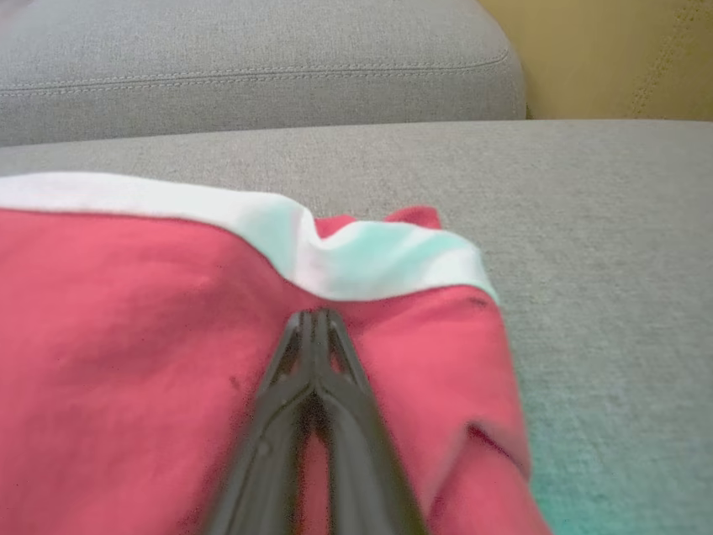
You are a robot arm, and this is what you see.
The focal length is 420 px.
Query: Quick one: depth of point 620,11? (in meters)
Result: 0.378 m.
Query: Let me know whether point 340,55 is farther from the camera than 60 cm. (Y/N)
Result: N.
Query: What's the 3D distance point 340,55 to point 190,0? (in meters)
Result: Somewhere around 0.175 m.
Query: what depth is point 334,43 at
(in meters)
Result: Around 0.374 m.
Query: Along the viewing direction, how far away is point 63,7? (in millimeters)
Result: Close to 417 mm.
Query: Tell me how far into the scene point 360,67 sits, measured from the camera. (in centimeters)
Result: I'd say 37.1 cm.
